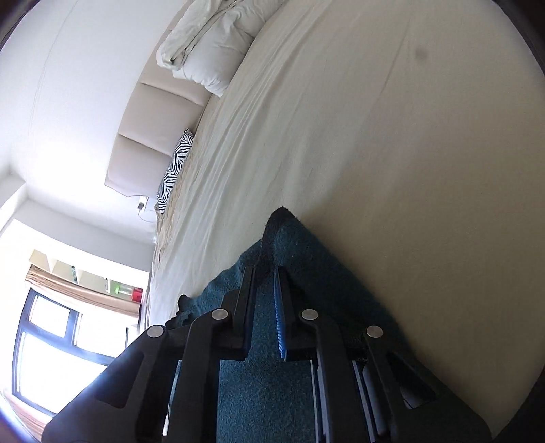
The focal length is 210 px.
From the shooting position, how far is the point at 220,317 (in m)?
0.070

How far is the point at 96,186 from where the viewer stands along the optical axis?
4.943 ft

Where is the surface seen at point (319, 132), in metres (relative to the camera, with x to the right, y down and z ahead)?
(0.029, -0.050, 0.113)

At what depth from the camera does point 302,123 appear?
131 millimetres

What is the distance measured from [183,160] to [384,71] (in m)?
1.288

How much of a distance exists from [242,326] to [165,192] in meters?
1.434

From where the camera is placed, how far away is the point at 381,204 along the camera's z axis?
7.1cm

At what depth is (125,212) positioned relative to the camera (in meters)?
1.793

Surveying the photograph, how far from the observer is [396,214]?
64 mm

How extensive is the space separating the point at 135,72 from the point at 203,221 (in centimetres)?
163.8

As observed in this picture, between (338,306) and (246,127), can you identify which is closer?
(338,306)

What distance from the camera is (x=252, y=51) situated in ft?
1.705

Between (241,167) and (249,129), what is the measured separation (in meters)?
0.050

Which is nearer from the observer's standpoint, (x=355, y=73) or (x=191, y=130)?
(x=355, y=73)

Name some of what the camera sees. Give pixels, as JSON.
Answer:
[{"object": "sweater", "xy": [306, 251]}, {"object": "window", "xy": [44, 340]}]

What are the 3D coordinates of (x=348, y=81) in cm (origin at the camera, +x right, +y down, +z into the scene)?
(4.7, -8.2, 10.0)

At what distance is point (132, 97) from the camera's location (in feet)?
3.568

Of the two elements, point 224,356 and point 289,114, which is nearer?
point 224,356
